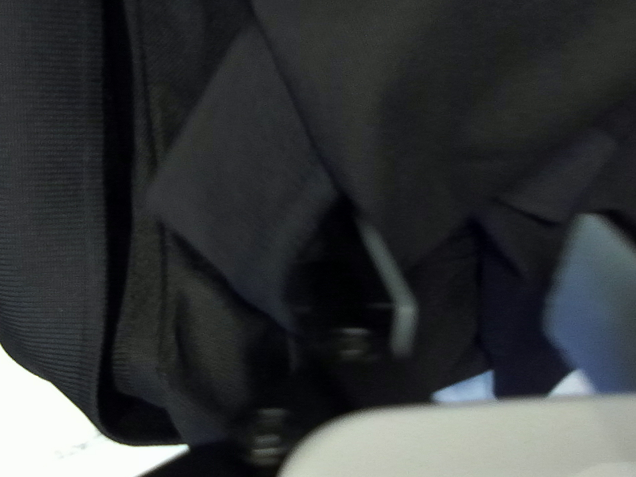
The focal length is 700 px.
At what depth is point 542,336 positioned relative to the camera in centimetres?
21.4

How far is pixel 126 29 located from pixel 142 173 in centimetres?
3.6

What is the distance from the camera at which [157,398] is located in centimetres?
15.6

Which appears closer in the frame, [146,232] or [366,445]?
[366,445]

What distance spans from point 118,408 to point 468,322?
0.341ft

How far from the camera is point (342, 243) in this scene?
154mm

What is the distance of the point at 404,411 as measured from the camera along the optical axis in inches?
3.29

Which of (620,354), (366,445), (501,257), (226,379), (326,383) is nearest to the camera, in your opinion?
(366,445)

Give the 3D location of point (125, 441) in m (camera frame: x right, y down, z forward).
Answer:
(-0.044, 0.047, 0.158)

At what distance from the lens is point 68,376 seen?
0.153 meters

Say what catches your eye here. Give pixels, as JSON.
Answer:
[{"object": "ribbed band", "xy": [28, 134]}]

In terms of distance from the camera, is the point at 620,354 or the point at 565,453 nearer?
the point at 565,453

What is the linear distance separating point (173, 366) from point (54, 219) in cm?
4.3

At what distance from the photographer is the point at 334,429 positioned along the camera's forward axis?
82 millimetres

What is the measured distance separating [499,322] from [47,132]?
5.37 inches

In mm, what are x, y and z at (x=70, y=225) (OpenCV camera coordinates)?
(-54, -3, 149)

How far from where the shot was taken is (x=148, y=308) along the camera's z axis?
163mm

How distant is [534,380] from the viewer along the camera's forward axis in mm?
231
